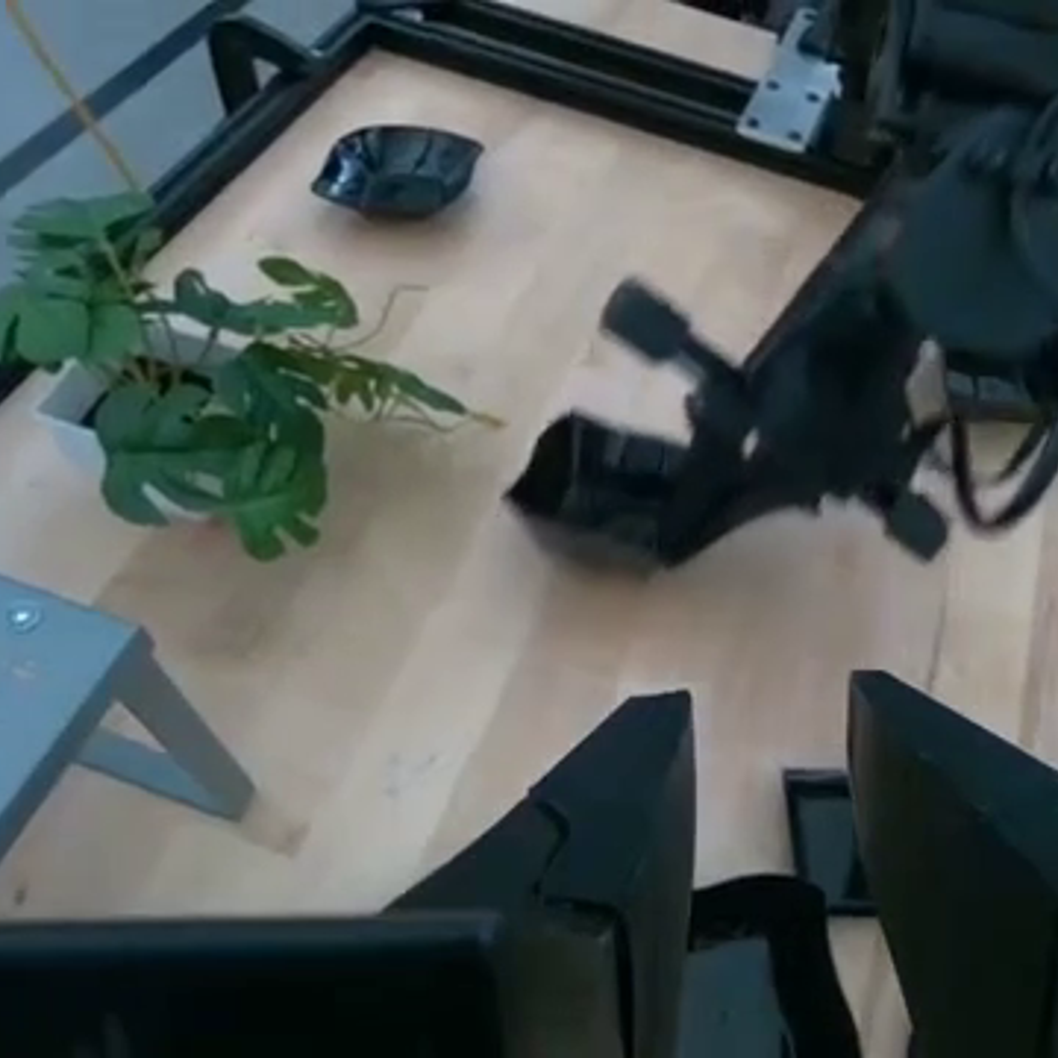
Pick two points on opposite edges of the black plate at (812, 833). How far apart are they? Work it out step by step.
Physical size ~ 6.1 cm
Edges: (810, 772), (839, 916)
Size in pixels = sqrt((839 - 810)**2 + (916 - 772)**2) = 147 px
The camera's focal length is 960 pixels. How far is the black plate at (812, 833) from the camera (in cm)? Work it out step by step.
Distance from the camera = focal length * physical size / size in pixels = 960 * 6.1 / 147 = 39.8 cm
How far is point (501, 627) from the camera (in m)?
0.450
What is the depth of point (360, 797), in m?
0.398
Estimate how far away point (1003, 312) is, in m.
0.309
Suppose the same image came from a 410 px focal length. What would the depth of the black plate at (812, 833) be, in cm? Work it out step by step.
Distance from the camera = focal length * physical size / size in pixels = 410 * 6.1 / 147 = 17.0 cm
